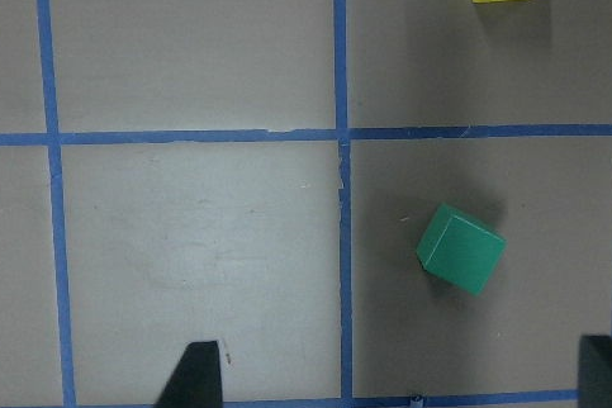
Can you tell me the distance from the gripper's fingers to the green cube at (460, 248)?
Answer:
The green cube at (460, 248) is located 12.0 inches from the end effector's fingertips.
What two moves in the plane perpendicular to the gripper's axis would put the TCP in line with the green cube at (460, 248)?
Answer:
To line the gripper up with the green cube at (460, 248) in its own frame, it should move 2.8 inches right and 2.4 inches down.
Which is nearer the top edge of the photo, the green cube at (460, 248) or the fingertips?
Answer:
The green cube at (460, 248) is nearer the top of the photo than the fingertips.
